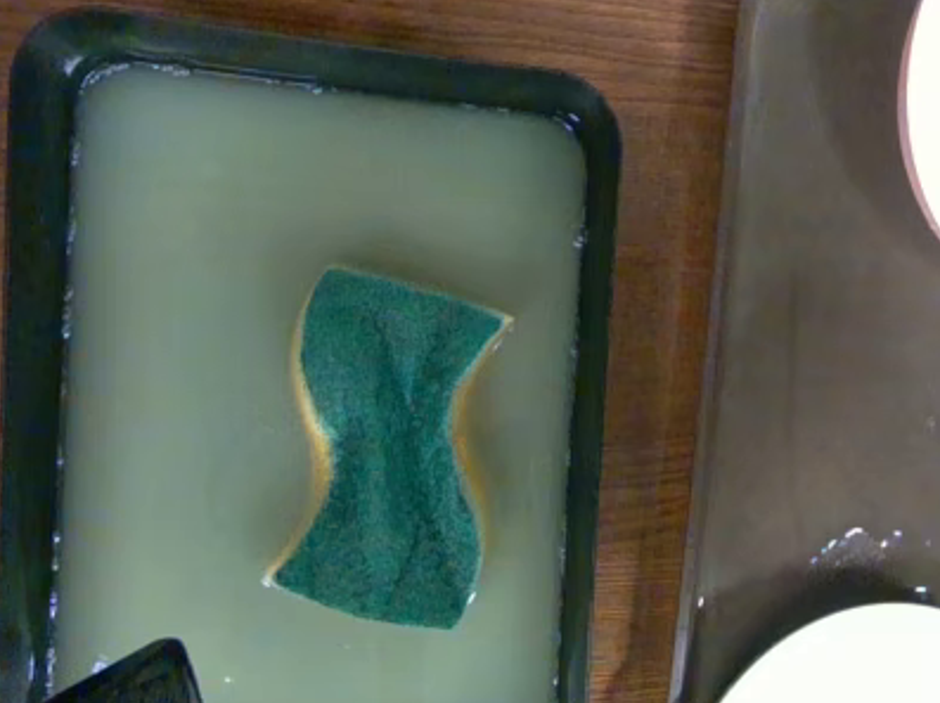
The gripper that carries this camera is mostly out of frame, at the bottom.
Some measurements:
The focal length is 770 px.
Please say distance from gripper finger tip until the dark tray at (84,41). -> roughly 256 mm
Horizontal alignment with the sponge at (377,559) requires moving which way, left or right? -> Going by the photo, left.
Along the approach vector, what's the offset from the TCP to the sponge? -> The sponge is 144 mm ahead.
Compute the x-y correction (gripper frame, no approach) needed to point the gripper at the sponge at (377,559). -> Go 72 mm left and 92 mm down.
